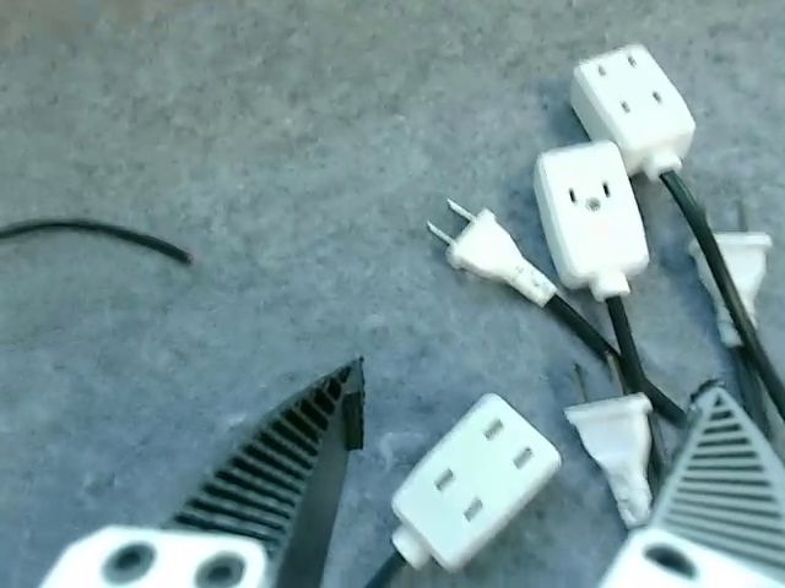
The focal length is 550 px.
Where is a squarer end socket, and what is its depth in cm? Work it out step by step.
Position in the image: (633, 108)
Opposite edges: (592, 58), (676, 169)
Apparent size = √((676 - 592)² + (169 - 58)²) = 139 px
Physical size ≈ 5.4 cm
Depth = focal length · physical size / apparent size = 550 · 5.4 / 139 = 21.4 cm
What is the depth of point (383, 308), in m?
0.21
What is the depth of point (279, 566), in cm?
7.6
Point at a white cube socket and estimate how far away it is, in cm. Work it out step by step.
Position in the image: (477, 491)
Opposite edges: (418, 539), (530, 424)
Apparent size = √((530 - 418)² + (539 - 424)²) = 161 px
Physical size ≈ 4.8 cm
Depth = focal length · physical size / apparent size = 550 · 4.8 / 161 = 16.4 cm
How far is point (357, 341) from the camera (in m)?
0.20
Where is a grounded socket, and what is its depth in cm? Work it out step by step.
Position in the image: (590, 213)
Opposite edges: (573, 145), (610, 296)
Apparent size = √((610 - 573)² + (296 - 145)²) = 155 px
Physical size ≈ 5.7 cm
Depth = focal length · physical size / apparent size = 550 · 5.7 / 155 = 20.2 cm
